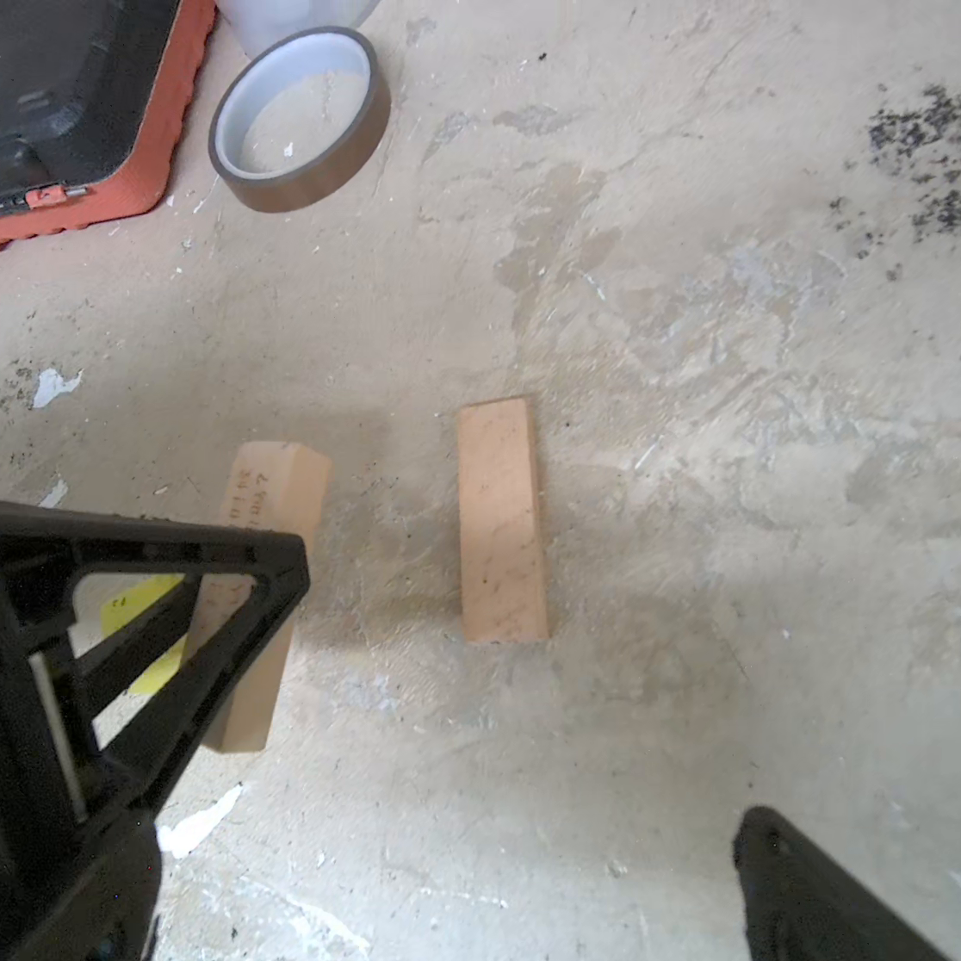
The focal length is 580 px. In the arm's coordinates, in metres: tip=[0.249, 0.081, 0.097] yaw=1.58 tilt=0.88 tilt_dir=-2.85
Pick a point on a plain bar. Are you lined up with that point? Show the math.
Plain bar: pixel (499, 519)
Going straight down, the gripper lands at: (533, 803)
Gap right in the image ≈ -0.002 m
Gap up in the image ≈ 0.077 m
Image right, in the arm's axes = (cos(yaw), sin(yaw)) = (cos(1.58), sin(1.58)) = (-0.009, 1.000)
Image up, in the arm's axes = (-sin(yaw), cos(yaw)) = (-1.000, -0.009)
Move = gap right * image right + gap up * image up = -0.002 * (-0.009, 1.000) + 0.077 * (-1.000, -0.009) = (-0.077, -0.003) m
Target = tip + move = (0.249, 0.081) + (-0.077, -0.003) = (0.172, 0.078) m
Length of the move = sqrt((-0.077)^2 + (-0.003)^2) = 0.077 m
Lined up (within 0.02 m)? 0.077 >= 0.02, so no
